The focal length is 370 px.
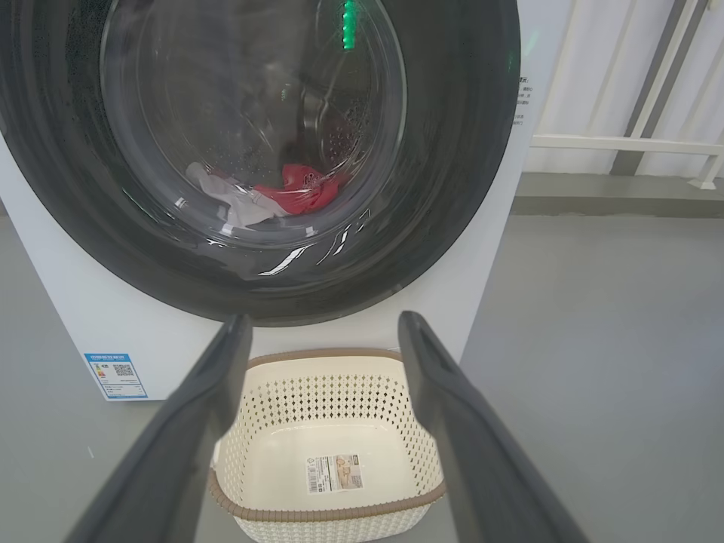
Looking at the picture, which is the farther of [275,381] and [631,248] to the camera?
[631,248]

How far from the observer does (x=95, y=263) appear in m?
0.418

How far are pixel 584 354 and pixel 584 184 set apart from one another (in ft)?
2.690

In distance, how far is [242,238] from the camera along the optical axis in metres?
0.448

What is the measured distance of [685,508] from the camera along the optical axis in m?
0.557

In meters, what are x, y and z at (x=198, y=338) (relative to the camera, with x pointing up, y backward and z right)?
(-0.094, -0.495, -0.229)

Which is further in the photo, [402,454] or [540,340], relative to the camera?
[540,340]

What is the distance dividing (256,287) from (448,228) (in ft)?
0.777

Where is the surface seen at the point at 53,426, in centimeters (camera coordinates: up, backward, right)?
(-23.2, -48.6, -46.1)

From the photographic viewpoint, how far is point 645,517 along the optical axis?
1.753ft

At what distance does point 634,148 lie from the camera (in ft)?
4.431

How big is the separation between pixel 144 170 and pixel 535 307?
87.0 centimetres

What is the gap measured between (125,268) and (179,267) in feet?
0.192

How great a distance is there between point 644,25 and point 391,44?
1.266 metres

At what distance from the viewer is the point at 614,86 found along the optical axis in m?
1.266

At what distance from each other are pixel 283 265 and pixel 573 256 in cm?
103.2

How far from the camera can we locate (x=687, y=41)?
3.925 feet

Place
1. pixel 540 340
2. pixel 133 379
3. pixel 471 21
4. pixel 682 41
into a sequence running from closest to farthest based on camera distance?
pixel 471 21 → pixel 133 379 → pixel 540 340 → pixel 682 41

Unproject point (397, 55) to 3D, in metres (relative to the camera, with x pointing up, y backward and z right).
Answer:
(0.210, -0.370, 0.034)

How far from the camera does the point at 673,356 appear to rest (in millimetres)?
852

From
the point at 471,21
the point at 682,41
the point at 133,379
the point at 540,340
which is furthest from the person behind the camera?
the point at 682,41

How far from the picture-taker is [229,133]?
1.345 feet

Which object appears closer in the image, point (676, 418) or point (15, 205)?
point (15, 205)
